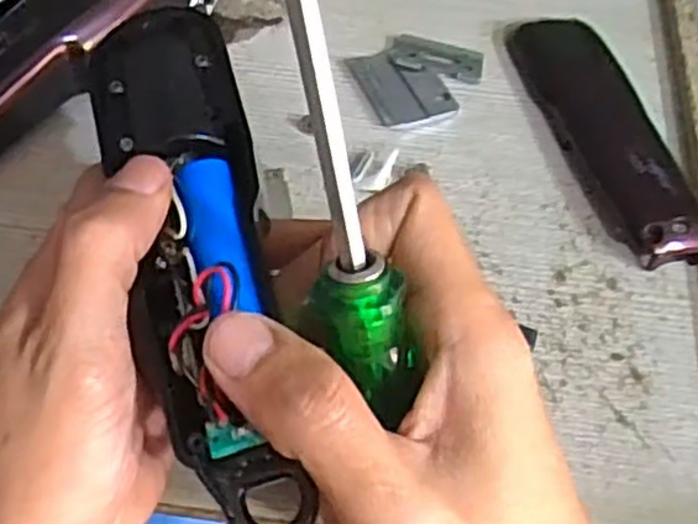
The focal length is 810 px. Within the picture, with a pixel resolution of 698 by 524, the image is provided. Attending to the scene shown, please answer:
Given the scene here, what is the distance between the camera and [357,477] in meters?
0.186

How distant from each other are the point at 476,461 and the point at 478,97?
21.7cm

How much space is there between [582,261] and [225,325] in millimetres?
182

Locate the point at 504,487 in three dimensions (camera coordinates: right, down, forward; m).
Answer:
(0.038, 0.055, 0.201)

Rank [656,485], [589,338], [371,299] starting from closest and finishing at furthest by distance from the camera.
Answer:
1. [371,299]
2. [656,485]
3. [589,338]

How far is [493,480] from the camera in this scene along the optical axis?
200 mm

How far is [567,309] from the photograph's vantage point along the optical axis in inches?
12.51

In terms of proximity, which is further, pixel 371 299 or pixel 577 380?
pixel 577 380

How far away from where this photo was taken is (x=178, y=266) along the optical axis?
0.225 meters

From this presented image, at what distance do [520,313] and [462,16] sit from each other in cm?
17.0

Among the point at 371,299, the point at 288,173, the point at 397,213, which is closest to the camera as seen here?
the point at 371,299

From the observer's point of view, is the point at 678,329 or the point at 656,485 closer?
the point at 656,485

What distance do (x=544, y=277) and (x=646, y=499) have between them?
0.299 feet

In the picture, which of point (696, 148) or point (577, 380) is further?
point (696, 148)

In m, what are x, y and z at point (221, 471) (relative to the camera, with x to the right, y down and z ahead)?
(-0.032, 0.053, 0.206)

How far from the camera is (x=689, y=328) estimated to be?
316 millimetres

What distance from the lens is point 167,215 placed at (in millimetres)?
230

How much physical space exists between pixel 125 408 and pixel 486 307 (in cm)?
9.8

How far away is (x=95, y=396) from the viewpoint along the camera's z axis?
0.205m

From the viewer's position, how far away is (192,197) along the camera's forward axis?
234 mm

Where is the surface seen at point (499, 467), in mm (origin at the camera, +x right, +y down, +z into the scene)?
(37, 51, 202)

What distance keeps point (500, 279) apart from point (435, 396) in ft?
0.412

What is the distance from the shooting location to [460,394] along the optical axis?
8.12 inches
